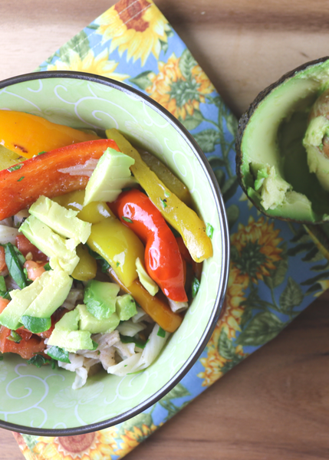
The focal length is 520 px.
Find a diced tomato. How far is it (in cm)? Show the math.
Pixel: (28, 248)
Edge pixels: (16, 241), (47, 260)
Span in pixels = sqrt((47 - 16)^2 + (260 - 241)^2) = 36 px
Real span ≈ 1.7 cm
Depth = focal length * real span / span in pixels = 520 * 1.7 / 36 = 24.6 cm
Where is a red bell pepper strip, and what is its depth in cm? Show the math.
Pixel: (153, 241)
Edge pixels: (127, 191), (185, 301)
Span in pixels = sqrt((185 - 127)^2 + (301 - 191)^2) = 124 px
Real span ≈ 5.6 cm
Depth = focal length * real span / span in pixels = 520 * 5.6 / 124 = 23.5 cm
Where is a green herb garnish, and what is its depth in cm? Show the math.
Pixel: (15, 264)
Edge pixels: (8, 243), (22, 288)
Span in pixels = sqrt((22 - 8)^2 + (288 - 243)^2) = 47 px
Real span ≈ 2.2 cm
Depth = focal length * real span / span in pixels = 520 * 2.2 / 47 = 24.3 cm
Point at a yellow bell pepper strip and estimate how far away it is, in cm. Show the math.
Pixel: (167, 202)
Edge pixels: (110, 130), (210, 256)
Span in pixels = sqrt((210 - 110)^2 + (256 - 130)^2) = 161 px
Real span ≈ 7.1 cm
Depth = focal length * real span / span in pixels = 520 * 7.1 / 161 = 22.9 cm
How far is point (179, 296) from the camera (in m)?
0.235
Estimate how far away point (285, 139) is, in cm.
26.0
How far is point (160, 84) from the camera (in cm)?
27.7
